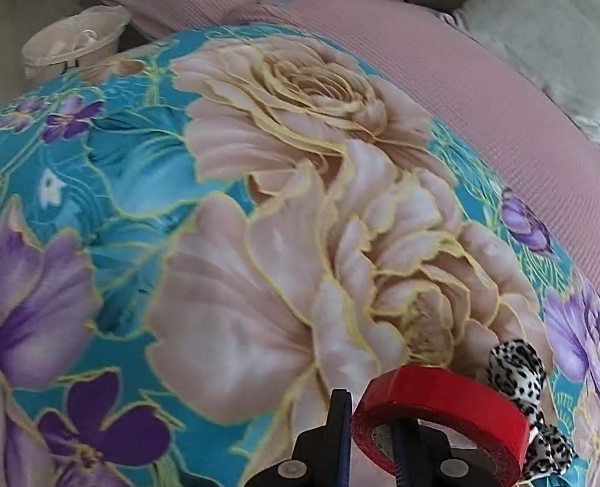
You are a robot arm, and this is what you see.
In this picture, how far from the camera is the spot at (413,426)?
8.4 centimeters
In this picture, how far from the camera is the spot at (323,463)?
7.4 centimeters
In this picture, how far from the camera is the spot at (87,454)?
11.5 centimeters
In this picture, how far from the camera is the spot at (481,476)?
5.9 centimeters
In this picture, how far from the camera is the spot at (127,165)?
19.1 centimeters
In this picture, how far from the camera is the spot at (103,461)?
11.5 centimeters
